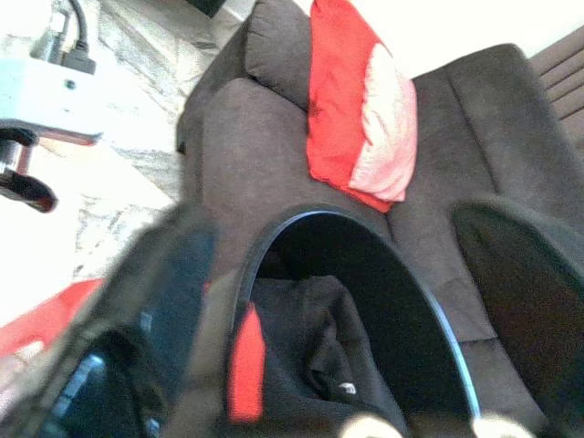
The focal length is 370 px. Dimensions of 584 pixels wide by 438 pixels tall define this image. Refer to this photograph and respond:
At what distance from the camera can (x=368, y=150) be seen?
2.986ft

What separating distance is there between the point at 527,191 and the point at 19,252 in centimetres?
123.0

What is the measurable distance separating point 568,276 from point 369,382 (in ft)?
0.939

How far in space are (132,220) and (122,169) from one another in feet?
0.557

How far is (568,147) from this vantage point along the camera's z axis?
93.2 cm

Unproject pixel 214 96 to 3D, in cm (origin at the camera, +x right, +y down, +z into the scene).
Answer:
(-21.0, -32.2, 97.8)

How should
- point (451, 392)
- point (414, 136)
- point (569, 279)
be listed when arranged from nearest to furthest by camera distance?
point (569, 279), point (451, 392), point (414, 136)

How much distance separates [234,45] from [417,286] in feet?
2.799

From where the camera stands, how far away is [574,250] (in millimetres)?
67

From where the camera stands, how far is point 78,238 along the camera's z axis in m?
0.893

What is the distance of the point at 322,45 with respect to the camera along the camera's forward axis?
0.992 metres

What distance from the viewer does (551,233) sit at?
7.1 cm

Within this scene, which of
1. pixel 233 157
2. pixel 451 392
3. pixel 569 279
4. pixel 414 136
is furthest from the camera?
pixel 414 136

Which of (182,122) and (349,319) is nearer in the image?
(349,319)

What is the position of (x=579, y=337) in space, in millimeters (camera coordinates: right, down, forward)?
(48, 20, 61)

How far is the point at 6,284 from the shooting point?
75.9cm

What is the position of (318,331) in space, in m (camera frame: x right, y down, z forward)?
(0.022, 0.103, 0.327)

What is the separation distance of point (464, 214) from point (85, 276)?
943 millimetres

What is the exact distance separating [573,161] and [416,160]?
383 mm

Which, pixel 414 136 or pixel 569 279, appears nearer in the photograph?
pixel 569 279

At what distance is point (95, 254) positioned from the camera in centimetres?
90.2

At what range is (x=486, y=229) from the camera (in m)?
0.088

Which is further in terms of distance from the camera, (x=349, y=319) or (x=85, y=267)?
(x=85, y=267)
